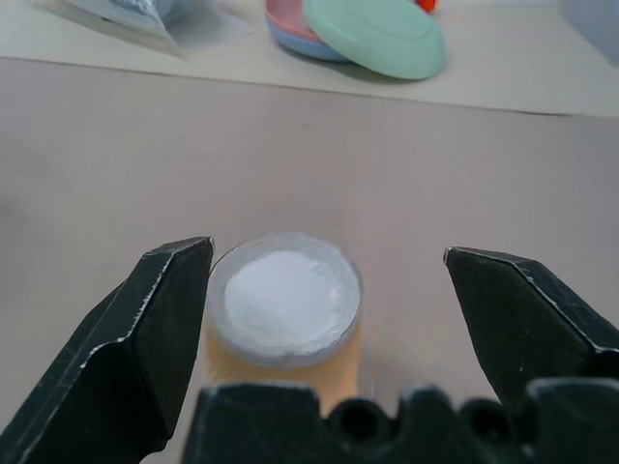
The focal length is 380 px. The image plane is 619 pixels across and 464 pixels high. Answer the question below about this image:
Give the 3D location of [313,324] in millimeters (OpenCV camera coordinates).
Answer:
(3, 27, 110)

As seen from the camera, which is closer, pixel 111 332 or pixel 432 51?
pixel 111 332

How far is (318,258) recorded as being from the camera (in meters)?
0.13

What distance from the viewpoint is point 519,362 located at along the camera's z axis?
72 mm

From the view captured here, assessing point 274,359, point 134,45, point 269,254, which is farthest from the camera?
point 134,45

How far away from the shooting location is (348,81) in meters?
0.46

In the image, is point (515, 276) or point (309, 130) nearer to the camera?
point (515, 276)

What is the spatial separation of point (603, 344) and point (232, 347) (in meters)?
0.09

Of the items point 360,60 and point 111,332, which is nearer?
point 111,332

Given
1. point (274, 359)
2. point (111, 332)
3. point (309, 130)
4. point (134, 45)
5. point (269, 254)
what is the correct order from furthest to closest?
point (134, 45)
point (309, 130)
point (269, 254)
point (274, 359)
point (111, 332)

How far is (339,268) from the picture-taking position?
0.407 feet

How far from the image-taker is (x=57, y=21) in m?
0.53

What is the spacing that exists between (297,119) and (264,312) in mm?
312

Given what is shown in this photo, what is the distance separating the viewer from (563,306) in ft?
0.21

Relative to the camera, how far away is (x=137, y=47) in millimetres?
481

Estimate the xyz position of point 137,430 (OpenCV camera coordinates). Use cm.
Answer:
(-2.8, 3.4, 6.3)

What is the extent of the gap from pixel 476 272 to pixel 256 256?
66 mm

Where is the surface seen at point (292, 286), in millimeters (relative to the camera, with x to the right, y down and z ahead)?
(-3, 18, 118)

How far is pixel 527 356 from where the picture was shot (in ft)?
0.23

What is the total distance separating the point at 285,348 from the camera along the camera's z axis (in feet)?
0.34

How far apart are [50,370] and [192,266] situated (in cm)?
3.4

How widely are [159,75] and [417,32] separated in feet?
1.12
